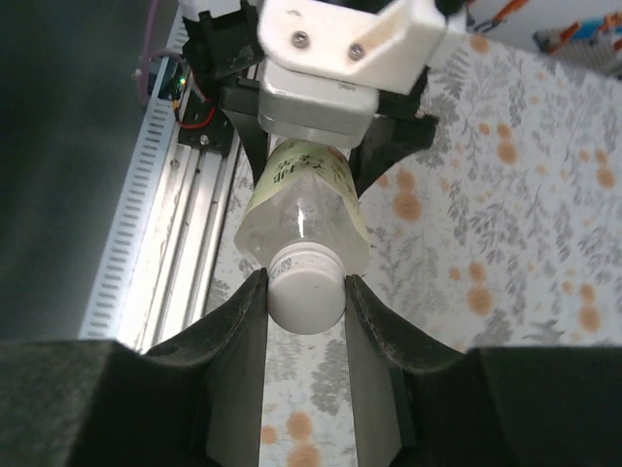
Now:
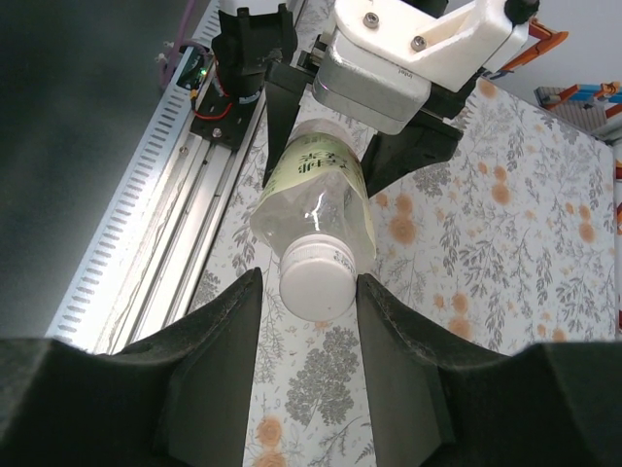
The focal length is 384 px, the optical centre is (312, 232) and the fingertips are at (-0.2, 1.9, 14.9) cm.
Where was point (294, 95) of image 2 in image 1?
[254, 117]
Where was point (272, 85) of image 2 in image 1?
[230, 111]
